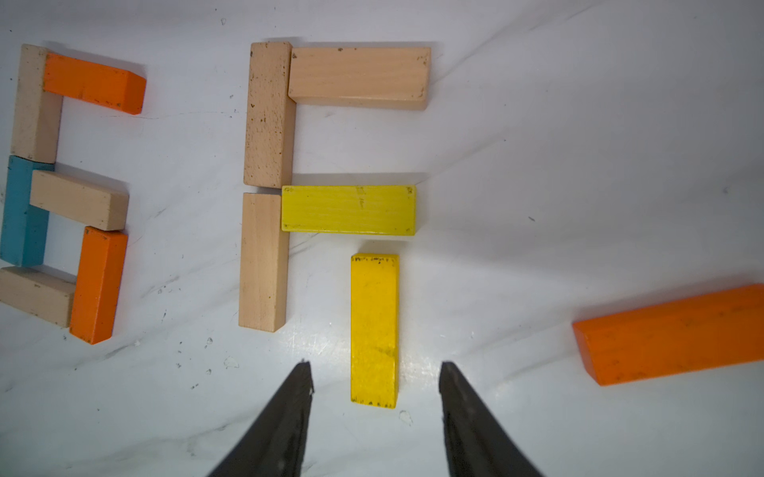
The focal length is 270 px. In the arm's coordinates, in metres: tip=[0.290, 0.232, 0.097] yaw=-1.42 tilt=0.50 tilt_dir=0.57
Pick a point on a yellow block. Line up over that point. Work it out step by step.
Yellow block: at (374, 326)
Spot straight below the gripper: (399, 314)
Error right in the picture: about -0.015 m
Error up in the picture: about -0.008 m
Picture right, in the arm's axes = (cos(yaw), sin(yaw)) = (cos(-1.42), sin(-1.42)) = (0.150, -0.989)
Picture up, in the arm's axes = (-sin(yaw), cos(yaw)) = (0.989, 0.150)
Move = error right * picture right + error up * picture up = -0.015 * (0.150, -0.989) + (-0.008) * (0.989, 0.150) = (-0.010, 0.014) m
New position = tip + move = (0.290, 0.232) + (-0.010, 0.014) = (0.280, 0.246) m
Length of the move = sqrt((-0.010)^2 + 0.014^2) = 0.017 m
Already lined up (within 0.02 m)? 0.017 < 0.02, so yes
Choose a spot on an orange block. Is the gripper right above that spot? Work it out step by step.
Orange block: at (669, 334)
Spot straight below the gripper: (399, 314)
Error right in the picture: about 0.138 m
Error up in the picture: about 0.002 m
Picture right, in the arm's axes = (cos(yaw), sin(yaw)) = (cos(-1.42), sin(-1.42)) = (0.150, -0.989)
Picture up, in the arm's axes = (-sin(yaw), cos(yaw)) = (0.989, 0.150)
Move = error right * picture right + error up * picture up = 0.138 * (0.150, -0.989) + 0.002 * (0.989, 0.150) = (0.023, -0.136) m
New position = tip + move = (0.290, 0.232) + (0.023, -0.136) = (0.313, 0.096) m
Length of the move = sqrt(0.023^2 + (-0.136)^2) = 0.138 m
Lined up (within 0.02 m)? 0.138 >= 0.02, so no
